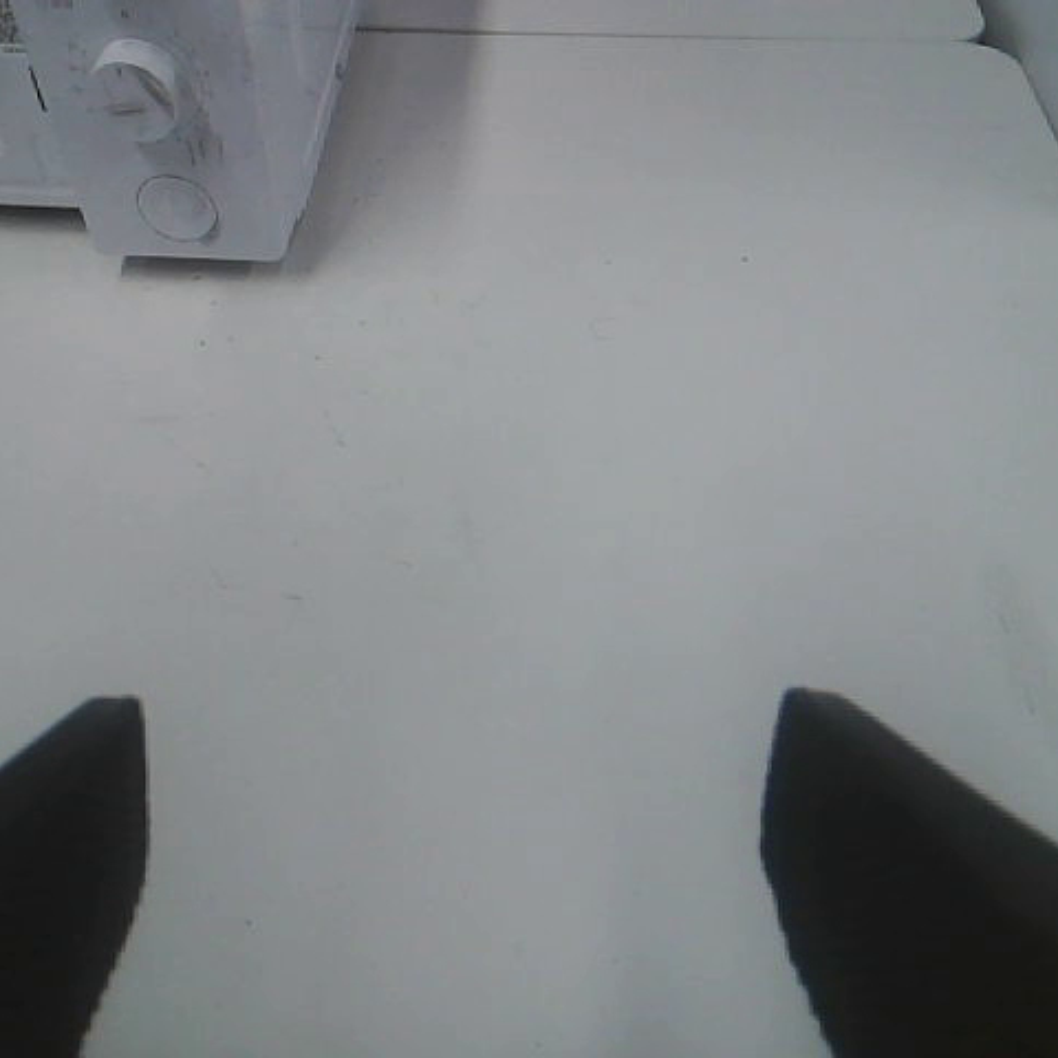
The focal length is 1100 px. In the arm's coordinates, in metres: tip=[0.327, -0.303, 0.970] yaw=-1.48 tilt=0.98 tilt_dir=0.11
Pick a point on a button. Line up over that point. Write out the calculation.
Button: at (175, 206)
Spot straight below the gripper: below the picture
Offset right in the picture ~ -0.125 m
Offset up in the picture ~ 0.353 m
Picture right, in the arm's axes = (cos(yaw), sin(yaw)) = (cos(-1.48), sin(-1.48)) = (0.091, -0.996)
Picture up, in the arm's axes = (-sin(yaw), cos(yaw)) = (0.996, 0.091)
Move = offset right * picture right + offset up * picture up = -0.125 * (0.091, -0.996) + 0.353 * (0.996, 0.091) = (0.340, 0.157) m
New position = tip + move = (0.327, -0.303) + (0.340, 0.157) = (0.667, -0.146) m
Length of the move = sqrt(0.340**2 + 0.157**2) = 0.374 m
Lined up to begin with (within 0.02 m)? 0.374 >= 0.02, so no
